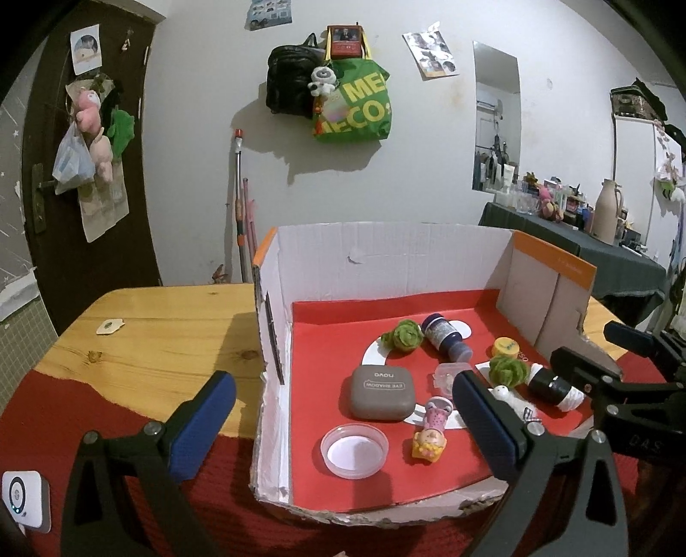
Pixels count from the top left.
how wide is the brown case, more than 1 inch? Yes.
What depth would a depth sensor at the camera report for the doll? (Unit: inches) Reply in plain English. Somewhere near 5.5 inches.
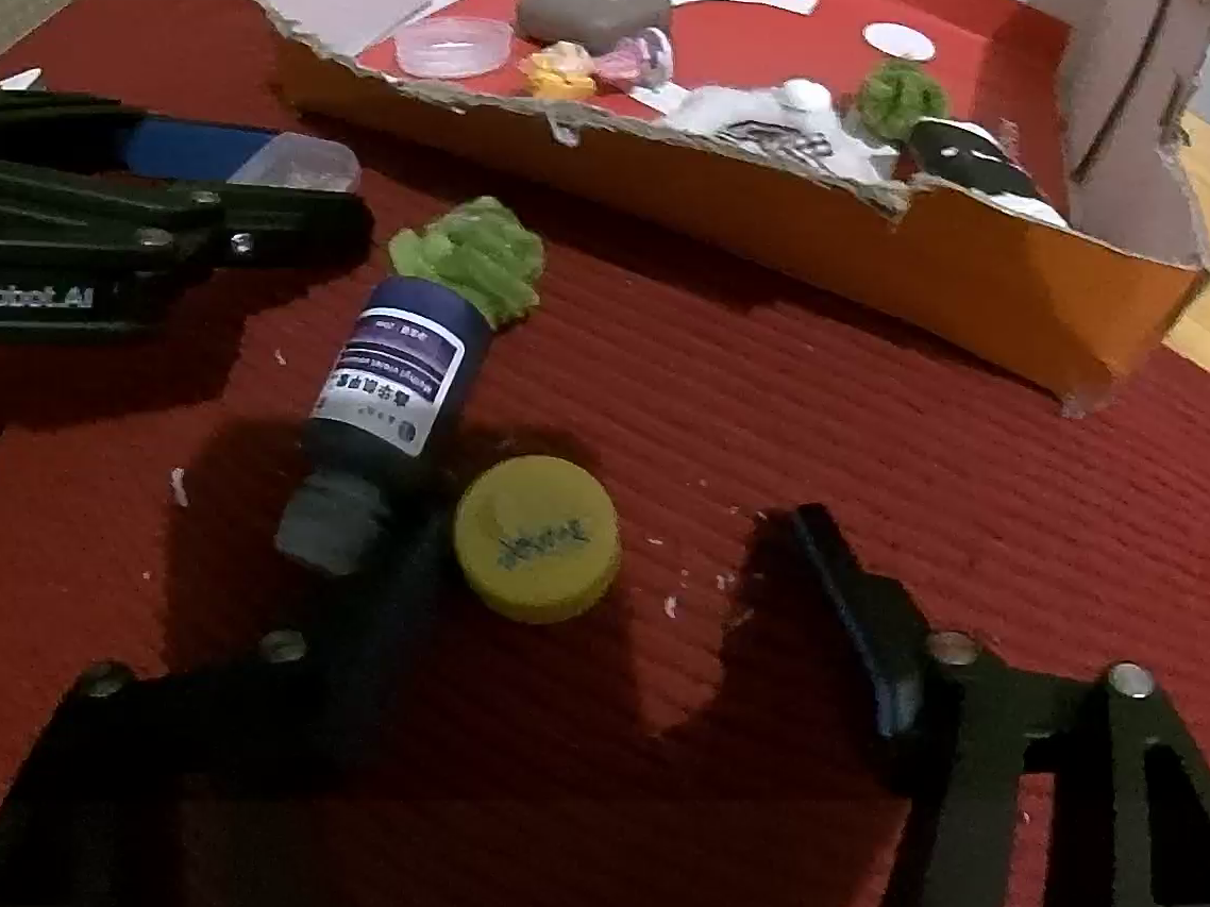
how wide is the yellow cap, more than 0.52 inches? Yes.
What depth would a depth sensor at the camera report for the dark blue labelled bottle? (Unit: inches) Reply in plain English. Somewhere near 4.4 inches.
